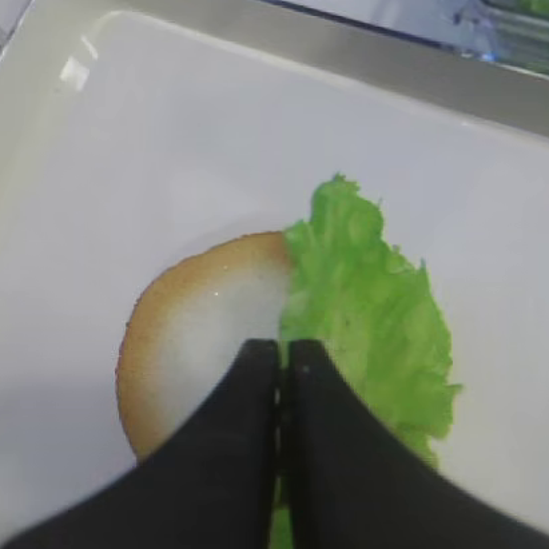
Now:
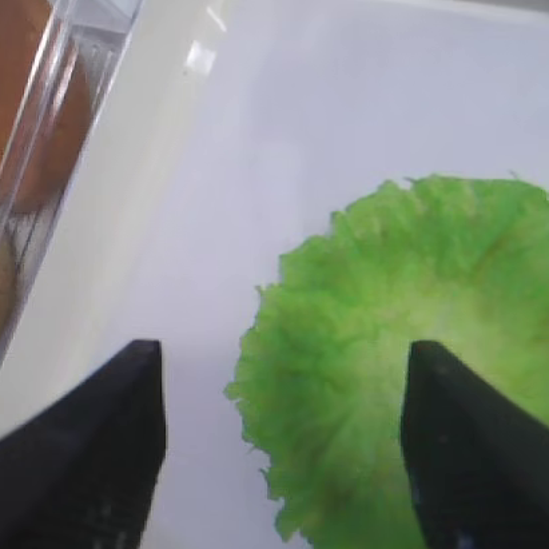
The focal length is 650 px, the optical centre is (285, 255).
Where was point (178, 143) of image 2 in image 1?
[44, 153]
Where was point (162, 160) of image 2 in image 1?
[27, 168]
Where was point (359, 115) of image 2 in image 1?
[214, 146]
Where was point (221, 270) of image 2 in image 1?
[77, 273]
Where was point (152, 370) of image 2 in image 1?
on the gripper
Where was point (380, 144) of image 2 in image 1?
[229, 173]
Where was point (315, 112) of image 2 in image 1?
[176, 140]
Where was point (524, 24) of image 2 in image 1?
[349, 89]
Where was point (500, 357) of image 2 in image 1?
hidden
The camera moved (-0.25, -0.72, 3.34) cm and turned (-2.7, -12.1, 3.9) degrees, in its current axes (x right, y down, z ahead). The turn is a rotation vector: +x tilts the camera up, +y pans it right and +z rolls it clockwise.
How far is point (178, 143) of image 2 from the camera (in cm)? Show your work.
In image 1: (44, 153)
Lens distortion: small
With the camera's turn undone = (44, 153) rotated by (2.7, 12.1, -3.9) degrees = (183, 139)
Parallax in x = 183 - 178 = 5 px, too small to triangulate
Depth: about 26.2 cm
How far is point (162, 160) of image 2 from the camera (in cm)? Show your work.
In image 1: (27, 168)
Lens distortion: small
With the camera's turn undone = (27, 168) rotated by (2.7, 12.1, -3.9) degrees = (169, 155)
Parallax in x = 169 - 162 = 7 px, too small to triangulate
Depth: about 26.4 cm
